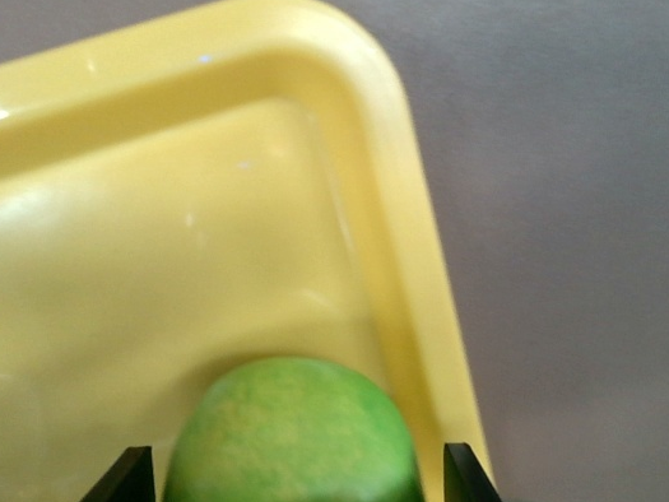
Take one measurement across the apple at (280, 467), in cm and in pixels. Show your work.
Physical size ~ 6.8 cm
Edges: (168, 467), (417, 467)
Size in pixels = 417 - 168 = 249 px
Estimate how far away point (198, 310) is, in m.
0.171
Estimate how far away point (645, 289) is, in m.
0.194
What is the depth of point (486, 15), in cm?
16.1
